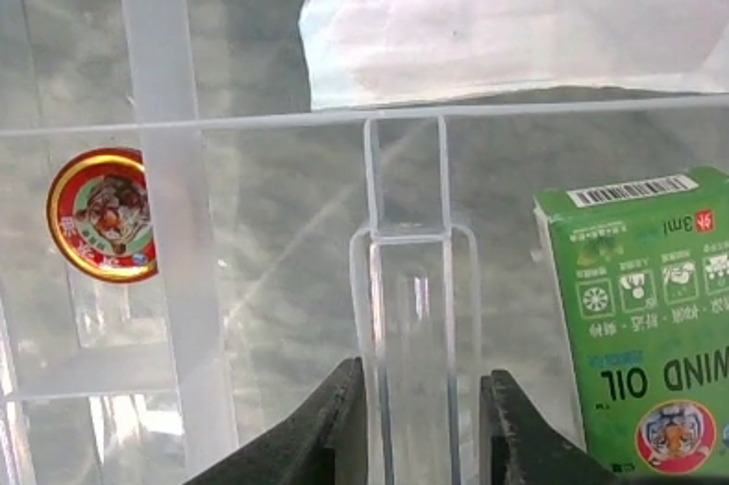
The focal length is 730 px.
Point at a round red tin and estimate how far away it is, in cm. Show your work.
Pixel: (100, 215)
Edge pixels: (89, 152), (109, 282)
Apparent span = √((109 - 89)² + (282 - 152)²) = 132 px
Real span ≈ 2.5 cm
Distance = focal length × real span / apparent span = 730 × 2.5 / 132 = 13.8 cm
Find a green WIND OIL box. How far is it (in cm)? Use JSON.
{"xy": [652, 315], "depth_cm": 12.9}
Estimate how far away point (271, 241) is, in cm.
20.5
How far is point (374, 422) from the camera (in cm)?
15.0
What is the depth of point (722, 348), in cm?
13.1
